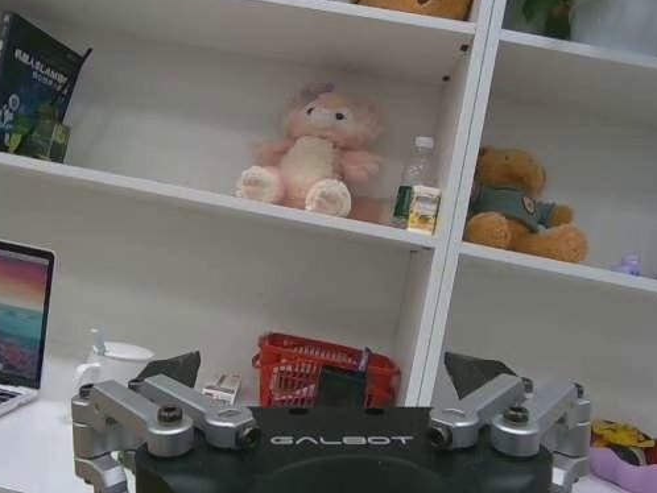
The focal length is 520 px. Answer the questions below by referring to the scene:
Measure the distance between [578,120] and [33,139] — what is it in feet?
3.498

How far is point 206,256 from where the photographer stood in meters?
1.051

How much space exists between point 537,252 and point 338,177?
364 millimetres

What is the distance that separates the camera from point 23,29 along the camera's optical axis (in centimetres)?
90.6

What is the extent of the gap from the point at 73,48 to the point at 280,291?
687mm

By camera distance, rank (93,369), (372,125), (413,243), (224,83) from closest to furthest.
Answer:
(93,369)
(413,243)
(372,125)
(224,83)

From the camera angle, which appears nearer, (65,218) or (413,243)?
(413,243)

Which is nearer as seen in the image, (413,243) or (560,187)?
(413,243)

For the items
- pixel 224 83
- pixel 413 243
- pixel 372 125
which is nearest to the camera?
pixel 413 243

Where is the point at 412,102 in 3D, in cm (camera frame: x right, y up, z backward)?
(17.1, 29.7, -106.8)

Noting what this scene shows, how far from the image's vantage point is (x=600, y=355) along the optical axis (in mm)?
1050

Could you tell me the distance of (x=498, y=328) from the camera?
1.052 meters

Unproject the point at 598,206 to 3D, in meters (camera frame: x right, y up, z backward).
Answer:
(0.541, 0.081, -1.062)

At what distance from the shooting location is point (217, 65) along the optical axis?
1065mm

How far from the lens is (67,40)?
1068mm

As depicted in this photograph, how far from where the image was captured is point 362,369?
82.1 cm

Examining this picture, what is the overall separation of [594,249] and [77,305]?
1.062 metres

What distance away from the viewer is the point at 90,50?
0.975 m

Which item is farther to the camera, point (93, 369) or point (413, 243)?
point (413, 243)

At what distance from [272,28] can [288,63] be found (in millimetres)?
143

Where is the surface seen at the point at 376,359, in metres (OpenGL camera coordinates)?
(0.094, -0.222, -1.022)

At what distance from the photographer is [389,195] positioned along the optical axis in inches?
41.35

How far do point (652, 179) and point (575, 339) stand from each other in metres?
0.356
